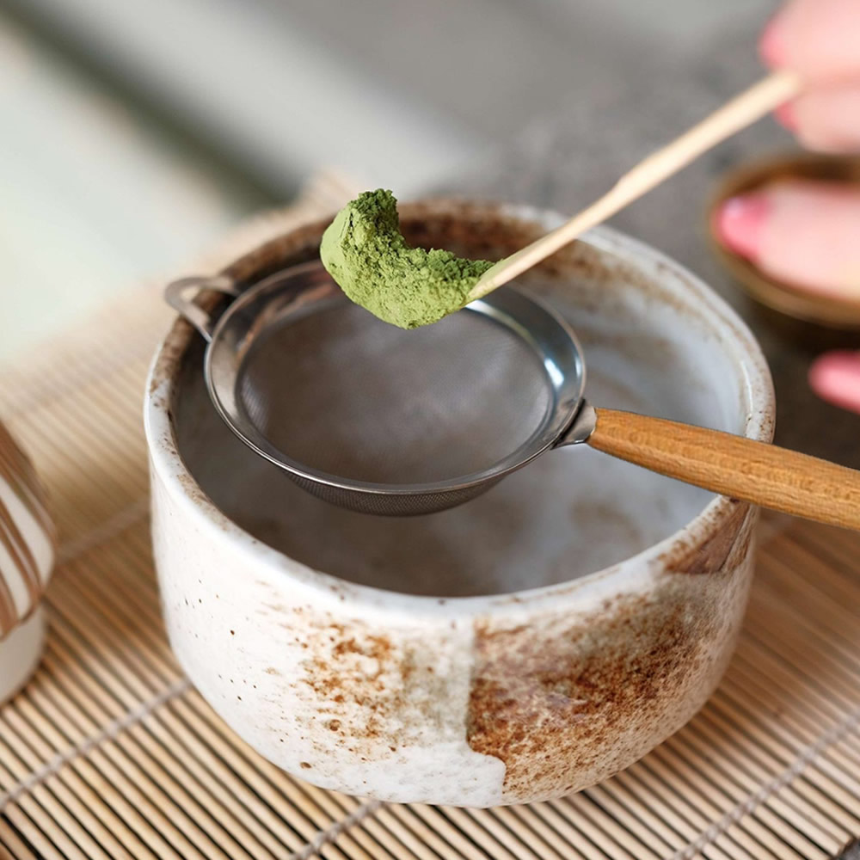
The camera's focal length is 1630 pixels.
The distance of the spot at (790, 385) from the bowl rim at (483, 603) is about 17.5cm.
Along the optical axis, the sieve metal rim at (464, 482) is offset behind the bowl rim at (483, 603) by 4.8cm.
The vector from the bamboo matcha scoop at (464, 281) to the sieve metal rim at (464, 482) has a length of 4.4cm.
Behind the bamboo matcha scoop at (464, 281), at a greater camera distance, sits the spot at (289, 533), by 7.2cm.
Given the spot at (661, 681) and the spot at (198, 440), the farther one from the lens is the spot at (198, 440).
The depth of the spot at (790, 385) is 42.8cm.
